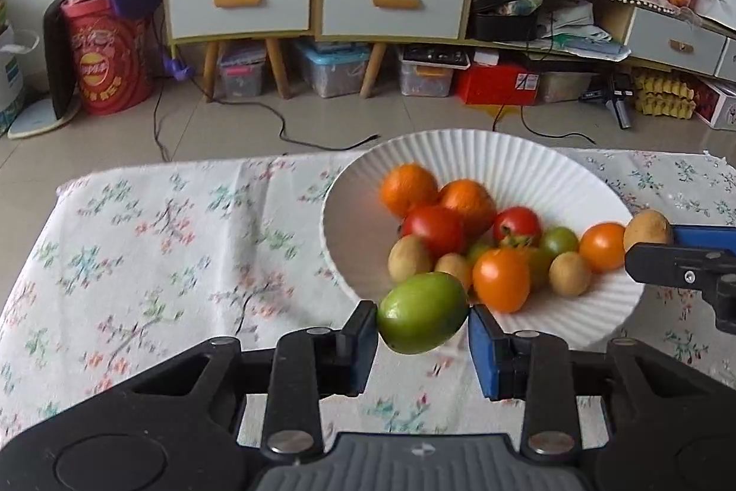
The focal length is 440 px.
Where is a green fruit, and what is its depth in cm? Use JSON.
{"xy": [420, 312], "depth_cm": 14.2}
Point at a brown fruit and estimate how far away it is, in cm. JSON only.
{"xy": [646, 228], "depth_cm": 18.9}
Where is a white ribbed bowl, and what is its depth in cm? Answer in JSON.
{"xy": [554, 160], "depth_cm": 34.1}
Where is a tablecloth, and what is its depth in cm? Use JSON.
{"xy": [168, 251], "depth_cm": 27.8}
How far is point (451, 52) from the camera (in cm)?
117.8
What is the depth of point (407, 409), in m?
0.22
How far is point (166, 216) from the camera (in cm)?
30.4
